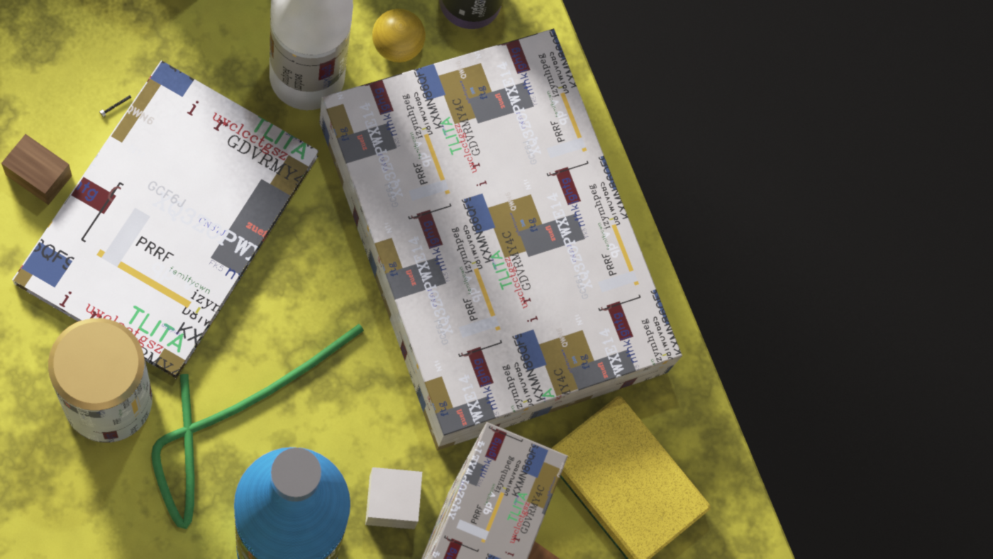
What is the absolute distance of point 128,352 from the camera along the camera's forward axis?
1.390 m

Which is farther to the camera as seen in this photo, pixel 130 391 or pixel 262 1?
pixel 262 1

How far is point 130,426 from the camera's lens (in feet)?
4.803

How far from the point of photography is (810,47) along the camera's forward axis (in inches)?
96.17

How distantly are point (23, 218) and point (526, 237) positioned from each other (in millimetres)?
386

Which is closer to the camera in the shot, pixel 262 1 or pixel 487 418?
pixel 487 418

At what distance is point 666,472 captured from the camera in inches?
59.48

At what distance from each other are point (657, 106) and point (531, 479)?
1201 mm

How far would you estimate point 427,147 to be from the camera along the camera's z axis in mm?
1525

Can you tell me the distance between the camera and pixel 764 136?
2403 mm

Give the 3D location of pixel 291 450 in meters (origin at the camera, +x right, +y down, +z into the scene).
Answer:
(-0.124, 0.103, 1.203)

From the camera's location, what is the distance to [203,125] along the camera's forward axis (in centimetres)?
155.6

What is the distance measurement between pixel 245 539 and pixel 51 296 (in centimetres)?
30.9

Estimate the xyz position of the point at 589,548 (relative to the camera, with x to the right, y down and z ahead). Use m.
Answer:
(0.071, 0.203, 1.513)

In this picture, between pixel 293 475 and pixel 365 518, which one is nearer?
pixel 293 475

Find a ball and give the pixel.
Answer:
[398,35]

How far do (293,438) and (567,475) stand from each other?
0.209m

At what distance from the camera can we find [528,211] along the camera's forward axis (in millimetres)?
1521
